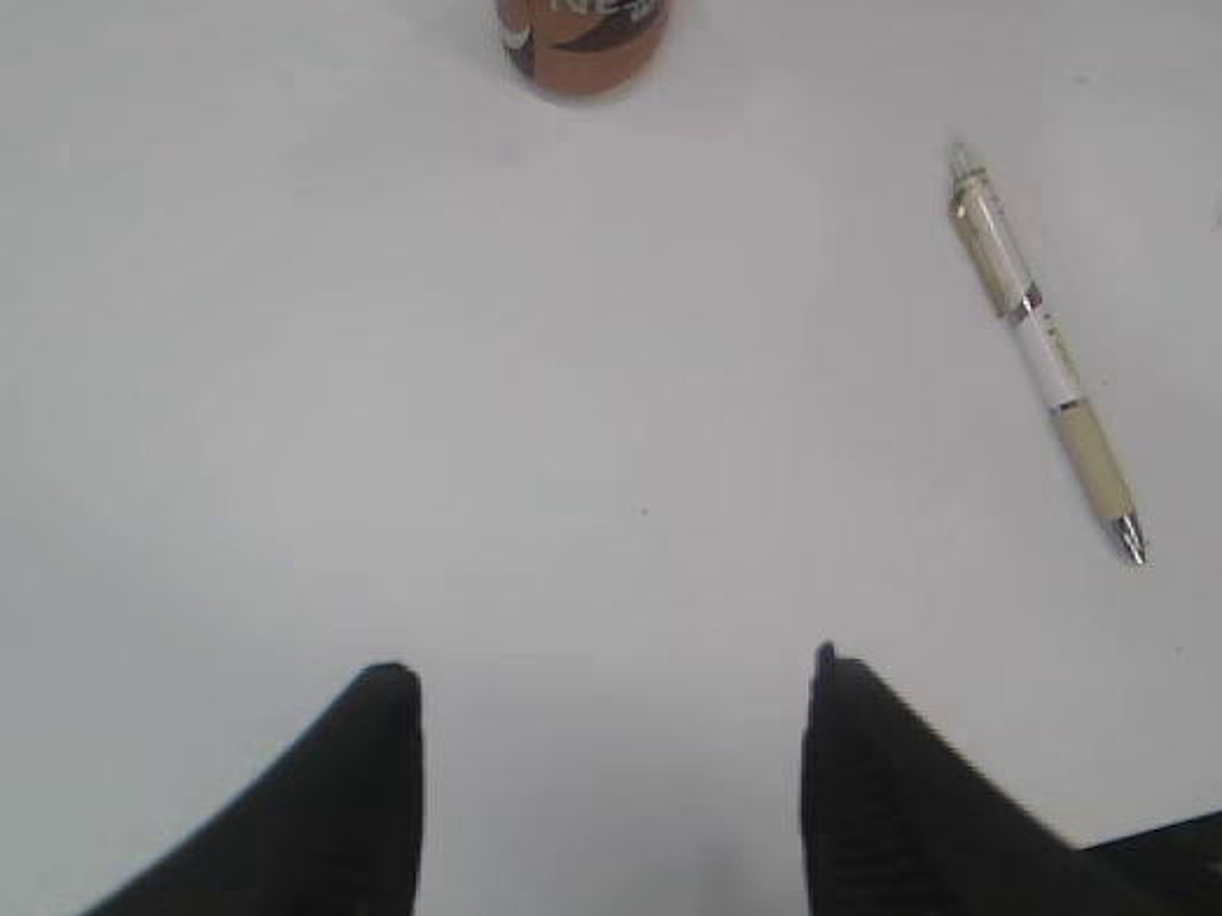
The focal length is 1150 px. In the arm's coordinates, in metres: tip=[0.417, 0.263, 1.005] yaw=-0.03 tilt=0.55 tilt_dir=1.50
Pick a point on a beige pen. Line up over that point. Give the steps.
Beige pen: pixel (980, 220)
Where the gripper would land: (582, 678)
Error right in the image ≈ 0.130 m
Error up in the image ≈ 0.150 m
Image right, in the arm's axes = (cos(yaw), sin(yaw)) = (cos(-0.03), sin(-0.03)) = (1.000, -0.030)
Image up, in the arm's axes = (-sin(yaw), cos(yaw)) = (0.030, 1.000)
Move = error right × image right + error up × image up = 0.130 × (1.000, -0.030) + 0.150 × (0.030, 1.000) = (0.135, 0.146) m
New position = tip + move = (0.417, 0.263) + (0.135, 0.146) = (0.552, 0.409) m
Distance to move = √(0.135² + 0.146²) = 0.199 m
Lined up before the move (within 0.02 m)? 0.199 ≥ 0.02, so no
